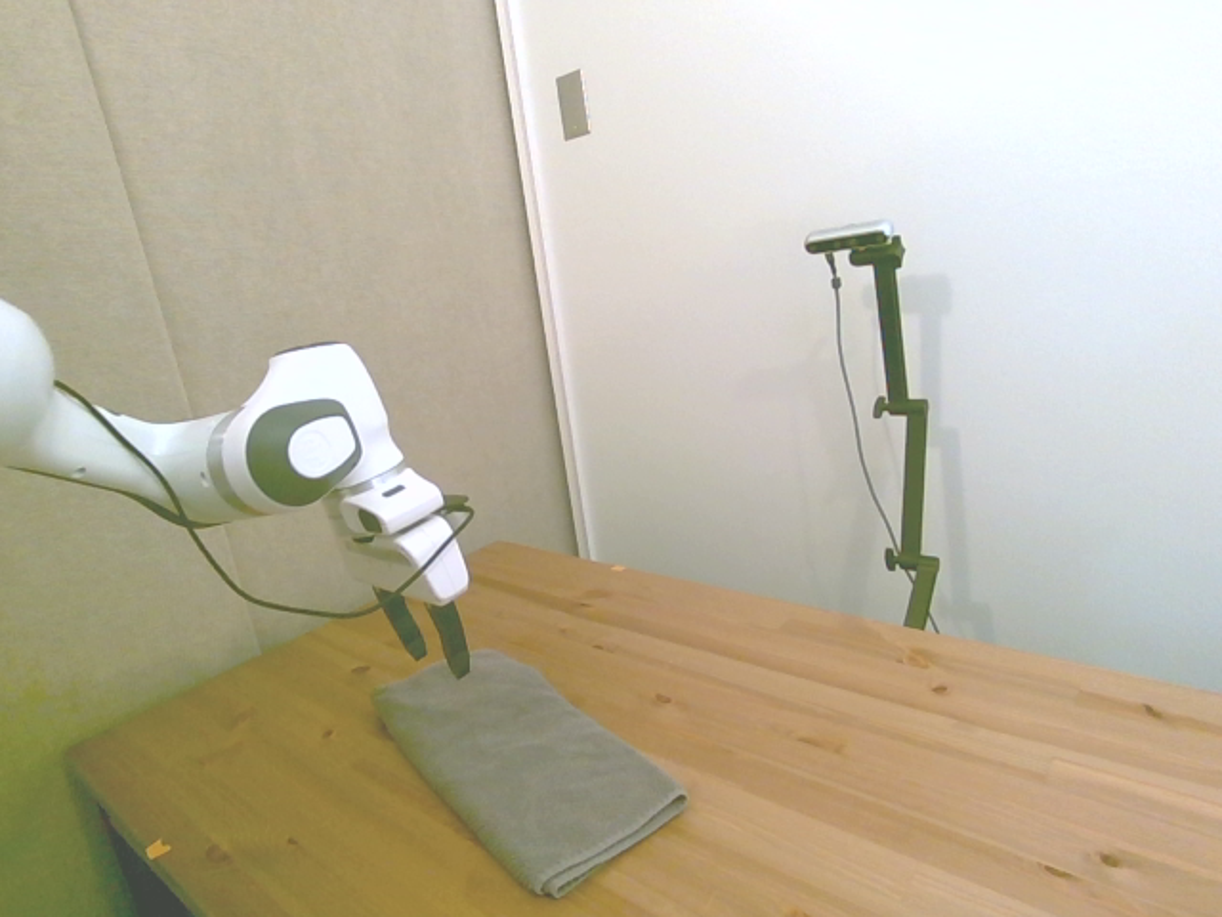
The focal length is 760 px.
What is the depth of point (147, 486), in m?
0.625
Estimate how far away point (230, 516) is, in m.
0.641
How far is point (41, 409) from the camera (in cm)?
46.4
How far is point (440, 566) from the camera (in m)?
0.679
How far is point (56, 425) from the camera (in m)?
0.550
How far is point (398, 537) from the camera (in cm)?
67.0
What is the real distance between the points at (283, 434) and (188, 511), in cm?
12.8
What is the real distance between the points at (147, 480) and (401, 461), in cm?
20.7
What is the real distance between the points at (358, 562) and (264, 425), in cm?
24.0
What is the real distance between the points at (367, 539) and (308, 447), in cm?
13.7
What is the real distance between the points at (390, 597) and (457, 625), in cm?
10.0
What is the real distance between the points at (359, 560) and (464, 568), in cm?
15.5
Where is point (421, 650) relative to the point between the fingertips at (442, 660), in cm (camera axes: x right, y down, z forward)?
-2.9, -0.3, 2.8
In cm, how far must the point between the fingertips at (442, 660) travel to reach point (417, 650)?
4.1
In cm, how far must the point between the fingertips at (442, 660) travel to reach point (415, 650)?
4.2
